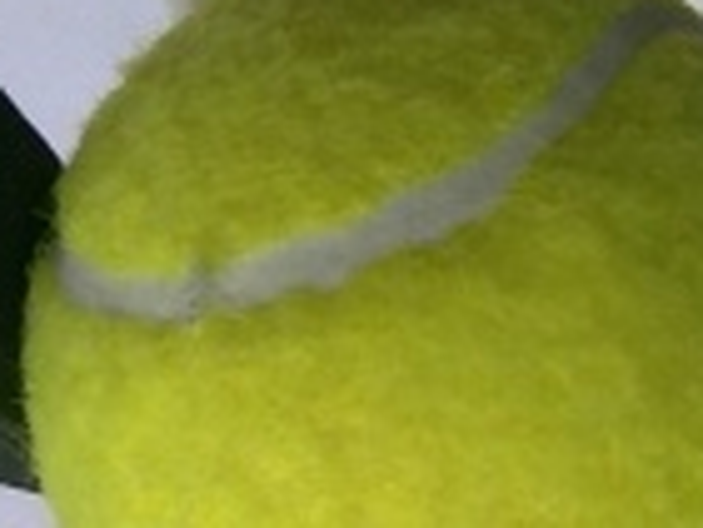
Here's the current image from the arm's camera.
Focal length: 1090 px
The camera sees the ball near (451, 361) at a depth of 6.9 cm.
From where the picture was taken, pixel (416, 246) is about 7.1 cm away.
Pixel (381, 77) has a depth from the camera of 7.5 cm.
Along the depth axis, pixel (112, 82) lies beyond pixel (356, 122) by 17.3 cm.
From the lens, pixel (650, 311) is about 7.1 cm away.
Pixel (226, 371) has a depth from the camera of 7.2 cm.
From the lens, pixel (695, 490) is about 7.1 cm away.
